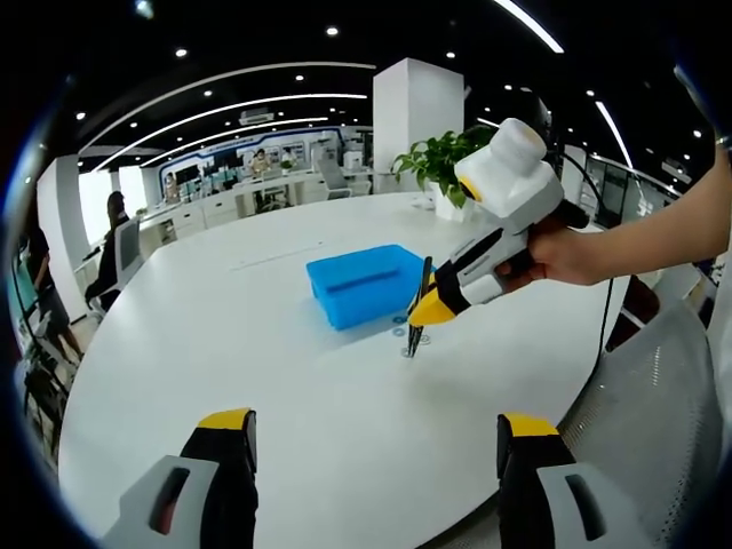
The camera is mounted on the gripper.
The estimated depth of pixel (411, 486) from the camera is 0.15m.
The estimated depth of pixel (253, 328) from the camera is 0.32m.
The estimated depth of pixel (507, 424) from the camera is 0.08m.
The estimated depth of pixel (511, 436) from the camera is 0.08m.
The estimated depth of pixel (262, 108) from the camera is 3.37m.
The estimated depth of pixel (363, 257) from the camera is 0.40m.
